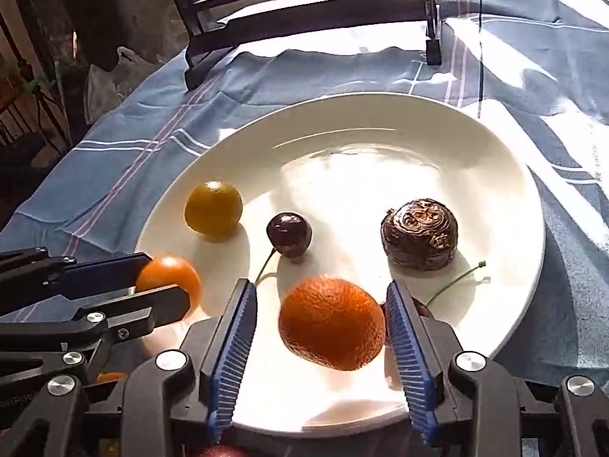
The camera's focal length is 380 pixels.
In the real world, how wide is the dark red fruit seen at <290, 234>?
~2.9 cm.
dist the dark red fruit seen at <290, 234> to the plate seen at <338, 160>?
~9.1 cm.
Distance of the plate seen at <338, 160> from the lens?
~29.6 cm.
